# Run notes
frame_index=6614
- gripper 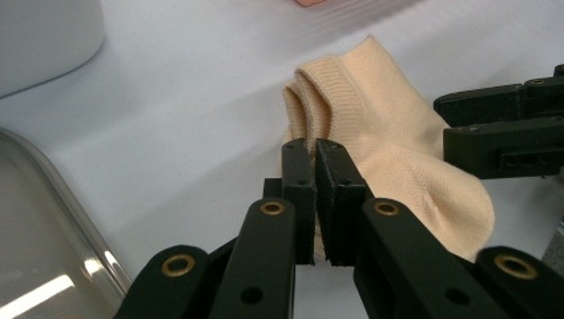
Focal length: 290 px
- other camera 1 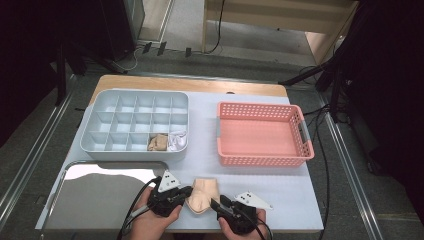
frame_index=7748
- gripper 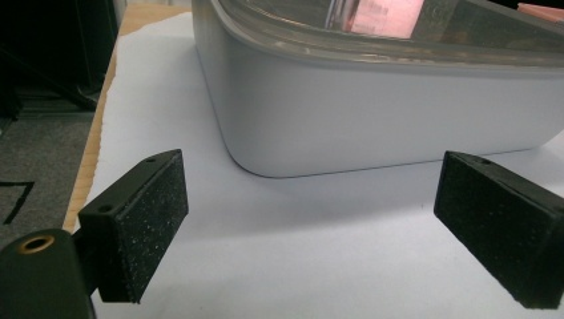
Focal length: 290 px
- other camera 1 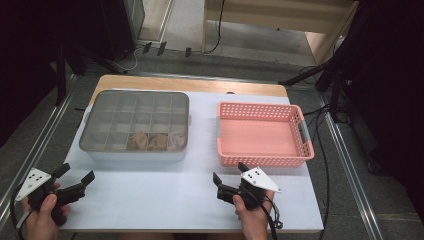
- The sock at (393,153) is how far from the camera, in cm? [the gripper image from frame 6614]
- 11.1 cm
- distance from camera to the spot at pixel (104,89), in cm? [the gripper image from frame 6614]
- 12.9 cm
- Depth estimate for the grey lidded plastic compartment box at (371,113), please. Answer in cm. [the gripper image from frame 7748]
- 14.9 cm
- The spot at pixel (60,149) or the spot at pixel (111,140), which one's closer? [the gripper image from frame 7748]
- the spot at pixel (111,140)
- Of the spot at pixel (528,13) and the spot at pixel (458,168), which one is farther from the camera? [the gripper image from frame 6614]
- the spot at pixel (528,13)
